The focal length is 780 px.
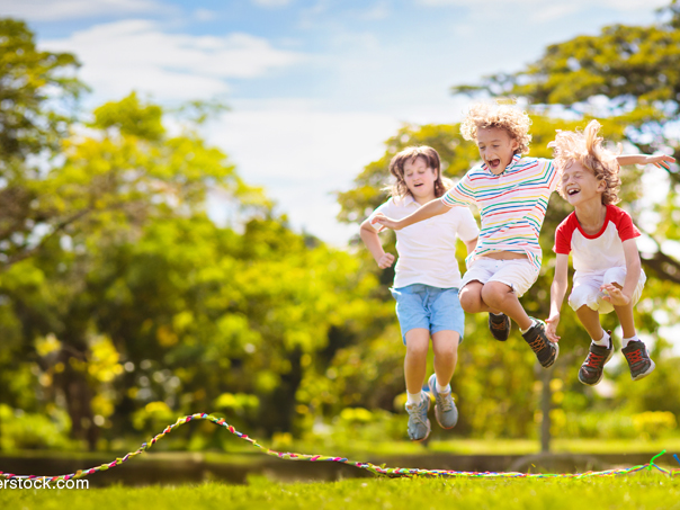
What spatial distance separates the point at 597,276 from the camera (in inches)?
224

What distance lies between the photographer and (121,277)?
67.4 feet

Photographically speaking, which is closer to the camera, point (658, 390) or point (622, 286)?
point (622, 286)

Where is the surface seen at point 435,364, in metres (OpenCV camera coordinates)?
(0.71, 0.82, 5.88)

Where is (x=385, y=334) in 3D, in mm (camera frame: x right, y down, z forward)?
(1275, 2247, 22013)

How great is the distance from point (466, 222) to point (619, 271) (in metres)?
1.18

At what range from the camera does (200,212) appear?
64.2 ft

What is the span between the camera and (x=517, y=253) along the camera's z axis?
5.48m

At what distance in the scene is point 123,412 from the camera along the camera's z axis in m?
22.5

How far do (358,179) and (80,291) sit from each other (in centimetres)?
1149

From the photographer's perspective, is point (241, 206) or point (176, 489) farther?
point (241, 206)

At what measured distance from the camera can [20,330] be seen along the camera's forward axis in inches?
745

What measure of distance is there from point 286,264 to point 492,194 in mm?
15491

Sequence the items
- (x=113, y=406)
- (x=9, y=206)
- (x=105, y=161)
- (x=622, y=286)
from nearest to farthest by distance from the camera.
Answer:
(x=622, y=286), (x=9, y=206), (x=105, y=161), (x=113, y=406)

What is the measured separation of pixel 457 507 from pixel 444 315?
1.62 m

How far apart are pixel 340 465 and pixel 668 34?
1051 cm

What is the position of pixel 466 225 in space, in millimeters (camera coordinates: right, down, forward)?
(979, -227, 6104)

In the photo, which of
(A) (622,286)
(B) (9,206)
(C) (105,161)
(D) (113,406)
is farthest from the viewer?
(D) (113,406)

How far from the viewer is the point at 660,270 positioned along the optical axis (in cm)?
1355

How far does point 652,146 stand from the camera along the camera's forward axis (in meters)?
13.2

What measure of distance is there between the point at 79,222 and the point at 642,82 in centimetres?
1138

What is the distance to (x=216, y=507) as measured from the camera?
15.2ft

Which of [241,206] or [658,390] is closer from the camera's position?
[241,206]
